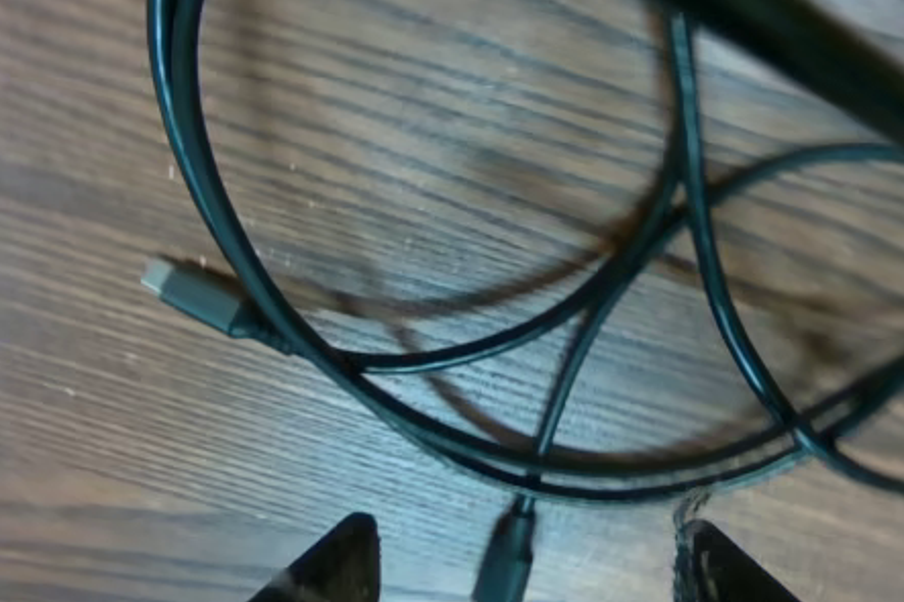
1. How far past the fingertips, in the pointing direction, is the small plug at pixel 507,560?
Around 6.7 cm to go.
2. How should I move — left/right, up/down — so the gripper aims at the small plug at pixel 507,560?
0.7 cm left and 7.3 cm down should do it.
